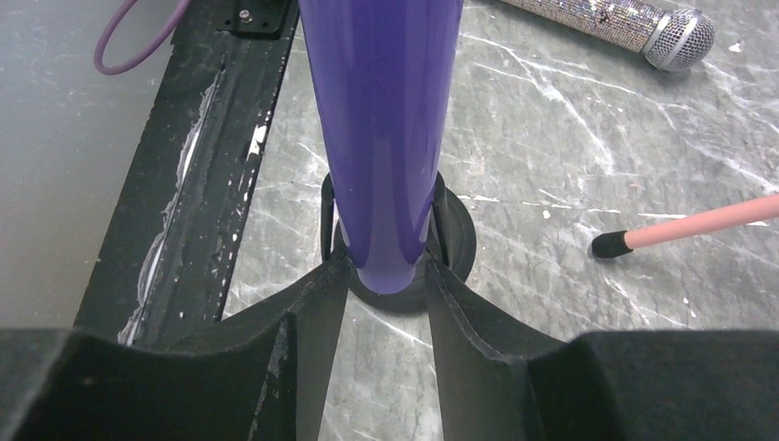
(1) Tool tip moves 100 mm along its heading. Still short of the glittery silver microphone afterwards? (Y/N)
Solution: Y
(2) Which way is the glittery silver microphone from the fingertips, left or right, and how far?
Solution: 239 mm to the right
